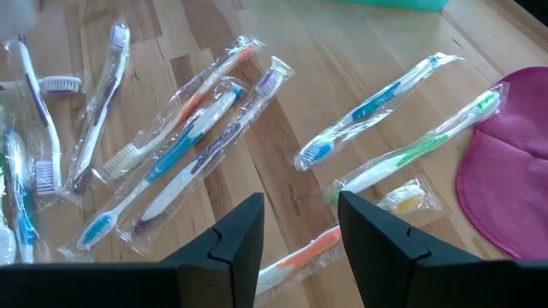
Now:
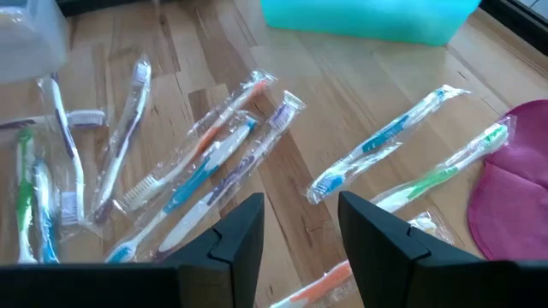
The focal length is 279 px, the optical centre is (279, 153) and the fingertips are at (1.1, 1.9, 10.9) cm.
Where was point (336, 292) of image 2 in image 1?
[323, 257]
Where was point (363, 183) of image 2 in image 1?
[352, 150]
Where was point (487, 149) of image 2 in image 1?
[478, 116]
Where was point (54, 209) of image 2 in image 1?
[28, 178]
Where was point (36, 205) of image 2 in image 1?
[9, 175]
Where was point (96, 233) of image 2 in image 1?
[75, 202]
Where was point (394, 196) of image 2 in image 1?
[383, 163]
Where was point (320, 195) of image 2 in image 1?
[308, 162]
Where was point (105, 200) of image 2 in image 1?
[84, 169]
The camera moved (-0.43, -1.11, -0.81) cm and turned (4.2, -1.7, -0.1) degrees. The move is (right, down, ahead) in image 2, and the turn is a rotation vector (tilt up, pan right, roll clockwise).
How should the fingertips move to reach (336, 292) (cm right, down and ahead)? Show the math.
In image 1: (323, 257)
Lens distortion: small
Without the rotation = (323, 257) rotated by (-4.2, 1.7, 0.1) degrees = (333, 282)
Parallax in y = 282 - 292 = -10 px
Pixels from centre = 282 - 153 = 129 px
Depth = (focal length × move down - pixels from centre × move ahead) / parallax = (279 × (-1.11) - 129 × (-0.81)) / (-10) = (-309.69 - (-104.49)) / (-10) = -205.2 / (-10) = 20.5 cm
Right of the camera = (x - centre x) × depth / focal length = (336 - 279) × 20.5 / 279 = 4.2 cm
Down from the camera = (y - centre y) × depth / focal length = (292 - 153) × 20.5 / 279 = 10.2 cm
Offset = (right, down, depth) - fingertips = (4.2, 10.2, 20.5) - (1.1, 1.9, 10.9) = (3.1, 8.3, 9.6) cm
If I closed now, would that point be between the fingertips? no
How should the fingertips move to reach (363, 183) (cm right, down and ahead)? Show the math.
In image 1: (352, 150)
Lens distortion: small
Without the rotation = (352, 150) rotated by (-4.2, 1.7, 0.1) degrees = (361, 171)
Parallax in y = 171 - 183 = -12 px
Pixels from centre = 171 - 153 = 18 px
Depth = (focal length × move down - pixels from centre × move ahead) / parallax = (279 × (-1.11) - 18 × (-0.81)) / (-12) = (-309.69 - (-14.58)) / (-12) = -295.11 / (-12) = 24.6 cm
Right of the camera = (x - centre x) × depth / focal length = (363 - 279) × 24.6 / 279 = 7.4 cm
Down from the camera = (y - centre y) × depth / focal length = (183 - 153) × 24.6 / 279 = 2.6 cm
Offset = (right, down, depth) - fingertips = (7.4, 2.6, 24.6) - (1.1, 1.9, 10.9) = (6.3, 0.7, 13.7) cm
If I closed now, would that point be between the fingertips? no
